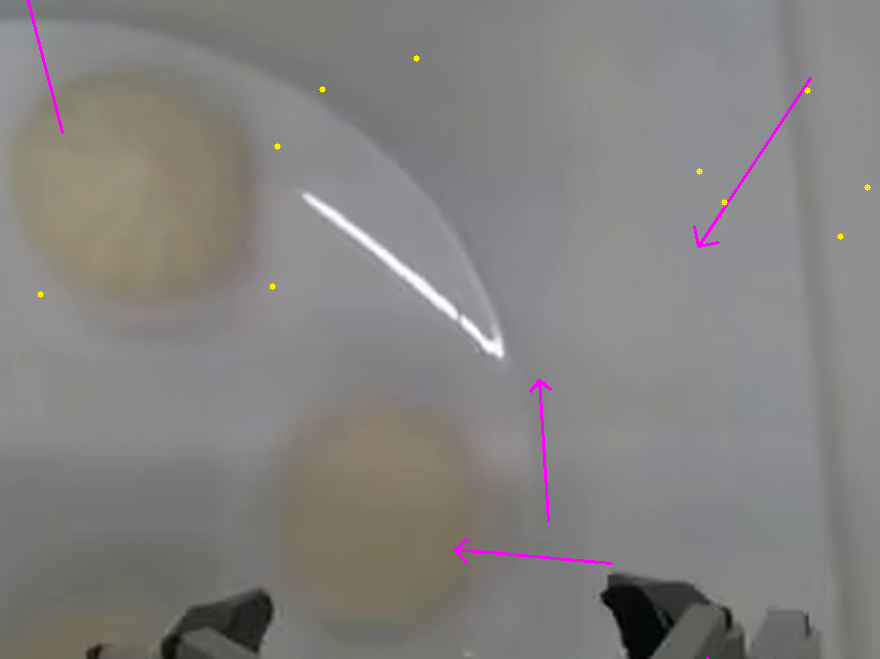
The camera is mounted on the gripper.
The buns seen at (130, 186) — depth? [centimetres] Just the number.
30.8
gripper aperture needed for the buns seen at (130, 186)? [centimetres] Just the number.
8.5
